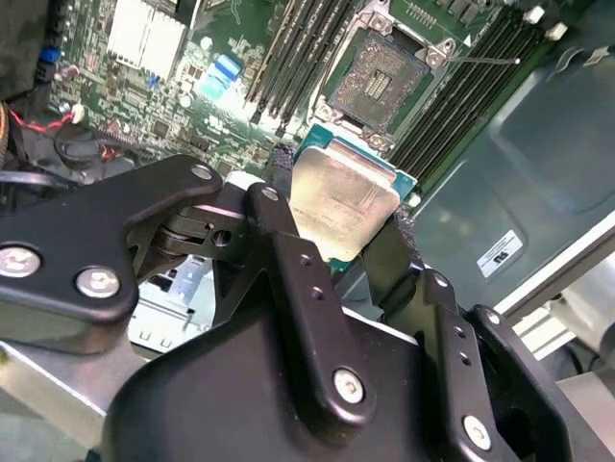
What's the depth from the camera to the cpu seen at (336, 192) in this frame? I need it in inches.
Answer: Around 5.6 inches.
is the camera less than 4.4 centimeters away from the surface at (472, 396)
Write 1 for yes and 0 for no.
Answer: 0
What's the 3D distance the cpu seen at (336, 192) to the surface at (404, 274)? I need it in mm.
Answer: roughly 38 millimeters
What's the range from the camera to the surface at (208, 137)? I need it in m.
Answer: It's roughly 0.308 meters from the lens.
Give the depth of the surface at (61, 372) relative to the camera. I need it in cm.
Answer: That's 5.7 centimeters.
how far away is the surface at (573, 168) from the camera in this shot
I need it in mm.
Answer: That's 207 millimeters.
